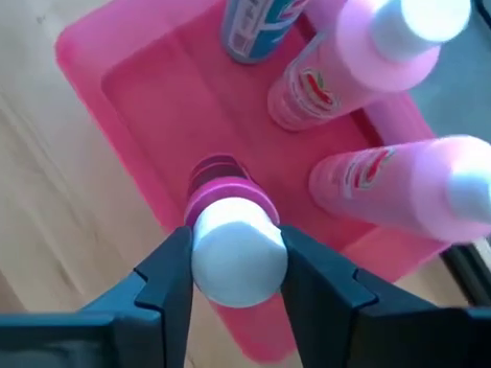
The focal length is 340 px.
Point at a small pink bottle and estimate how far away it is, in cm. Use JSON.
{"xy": [366, 60], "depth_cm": 14.6}
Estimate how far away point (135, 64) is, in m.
0.277
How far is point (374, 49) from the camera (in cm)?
14.3
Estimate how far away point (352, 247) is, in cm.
28.6
